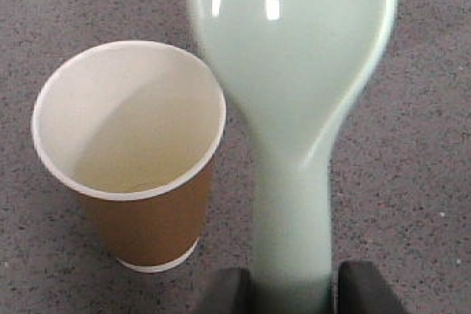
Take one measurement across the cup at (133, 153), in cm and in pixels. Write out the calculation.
Real size ≈ 8.2 cm
Edge pixels: (31, 132), (211, 169)
Size in pixels = √((211 − 31)² + (169 − 132)²) = 184 px
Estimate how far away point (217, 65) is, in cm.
12.6
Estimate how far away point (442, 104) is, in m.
0.49
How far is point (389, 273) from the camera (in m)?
0.42
